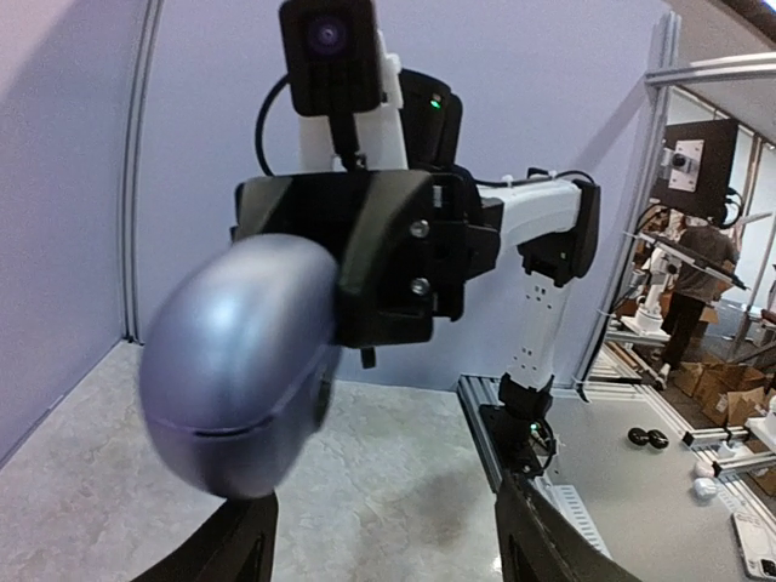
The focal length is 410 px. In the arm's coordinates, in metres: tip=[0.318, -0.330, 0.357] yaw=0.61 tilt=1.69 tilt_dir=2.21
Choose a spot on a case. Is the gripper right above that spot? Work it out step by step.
Case: pixel (244, 365)
Spot straight below the gripper: below the image
Error right in the image ~ -0.029 m
Error up in the image ~ -0.021 m, ignoring height (the point only appears above the landing spot because of the viewpoint)
Image right, in the arm's axes = (cos(yaw), sin(yaw)) = (cos(0.61), sin(0.61)) = (0.820, 0.573)
Image up, in the arm's axes = (-sin(yaw), cos(yaw)) = (-0.573, 0.820)
Move = error right * image right + error up * image up = -0.029 * (0.820, 0.573) + (-0.021) * (-0.573, 0.820) = (-0.012, -0.034) m
Target = tip + move = (0.318, -0.330) + (-0.012, -0.034) = (0.306, -0.364) m
Distance to move = sqrt((-0.012)**2 + (-0.034)**2) = 0.036 m
Lined up (within 0.02 m)? 0.036 >= 0.02, so no
